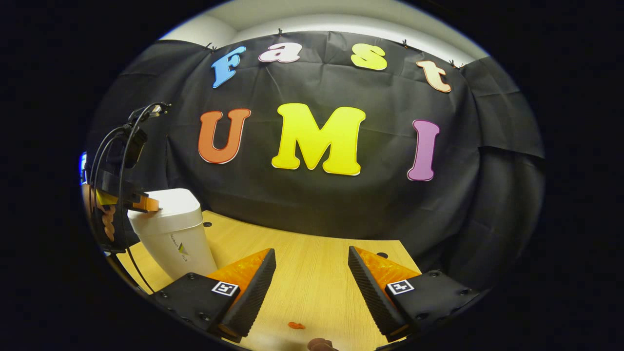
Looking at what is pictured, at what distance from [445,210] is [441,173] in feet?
0.731

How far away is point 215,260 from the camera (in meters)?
0.411

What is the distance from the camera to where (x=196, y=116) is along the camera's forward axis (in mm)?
658

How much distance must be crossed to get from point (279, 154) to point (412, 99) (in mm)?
686

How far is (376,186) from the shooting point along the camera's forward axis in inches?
23.84

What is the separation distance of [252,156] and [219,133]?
0.251 metres

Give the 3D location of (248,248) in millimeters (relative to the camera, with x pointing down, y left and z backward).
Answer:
(306, 260, -539)

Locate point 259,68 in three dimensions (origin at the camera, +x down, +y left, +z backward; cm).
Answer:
(-68.2, 28.8, -58.8)

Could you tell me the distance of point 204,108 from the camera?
64.7cm

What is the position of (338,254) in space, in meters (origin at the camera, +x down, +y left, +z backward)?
(0.342, -0.104, -0.579)

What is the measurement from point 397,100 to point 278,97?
0.538 metres

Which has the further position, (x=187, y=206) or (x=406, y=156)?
(x=406, y=156)

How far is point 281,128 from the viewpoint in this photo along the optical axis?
0.618 meters

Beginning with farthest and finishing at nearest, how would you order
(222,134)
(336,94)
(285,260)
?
(222,134)
(336,94)
(285,260)

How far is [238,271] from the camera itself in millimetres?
93

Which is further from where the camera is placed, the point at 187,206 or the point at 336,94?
the point at 336,94

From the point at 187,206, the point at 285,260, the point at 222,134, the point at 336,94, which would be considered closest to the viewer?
the point at 187,206

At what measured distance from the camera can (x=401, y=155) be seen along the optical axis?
562mm

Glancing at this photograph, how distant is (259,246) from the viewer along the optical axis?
0.570 m

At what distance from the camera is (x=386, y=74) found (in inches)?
20.99

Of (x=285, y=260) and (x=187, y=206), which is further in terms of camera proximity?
(x=285, y=260)

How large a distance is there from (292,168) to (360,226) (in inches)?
17.10

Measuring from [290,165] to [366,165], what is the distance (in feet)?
1.016
